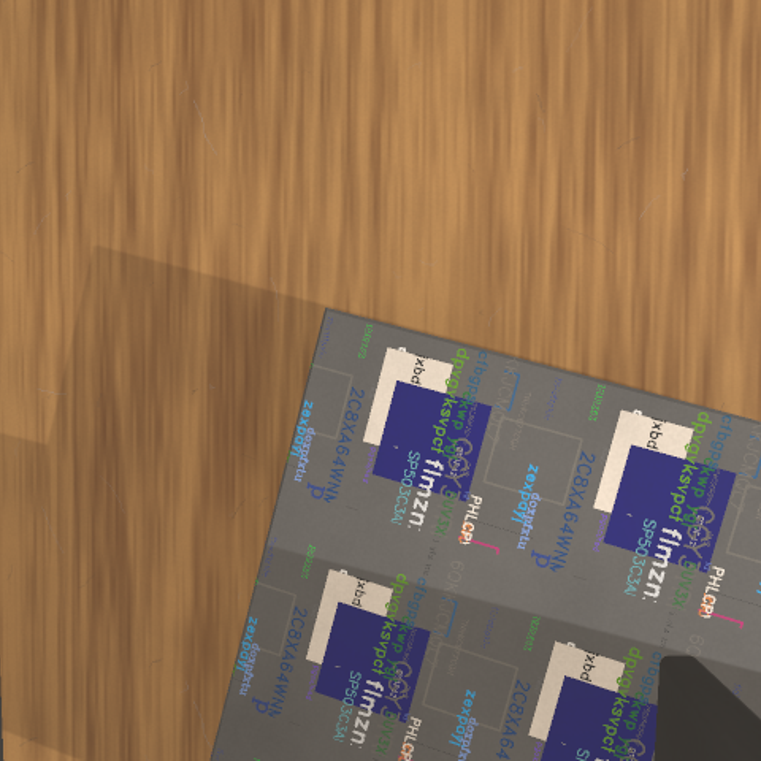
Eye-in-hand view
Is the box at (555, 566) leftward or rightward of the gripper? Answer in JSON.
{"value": "right"}
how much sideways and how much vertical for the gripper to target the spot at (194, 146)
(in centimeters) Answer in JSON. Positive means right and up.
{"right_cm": -5.2, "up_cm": 10.8}
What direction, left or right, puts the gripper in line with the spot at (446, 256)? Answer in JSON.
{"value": "right"}
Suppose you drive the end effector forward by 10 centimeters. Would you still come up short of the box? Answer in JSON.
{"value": false}
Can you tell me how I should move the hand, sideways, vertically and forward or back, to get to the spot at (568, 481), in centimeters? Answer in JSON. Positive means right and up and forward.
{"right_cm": 4.8, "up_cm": 1.9, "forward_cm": 6.3}
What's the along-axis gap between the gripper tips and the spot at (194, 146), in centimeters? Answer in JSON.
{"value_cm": 12.9}
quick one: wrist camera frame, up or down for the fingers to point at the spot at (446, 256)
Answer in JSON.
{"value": "up"}
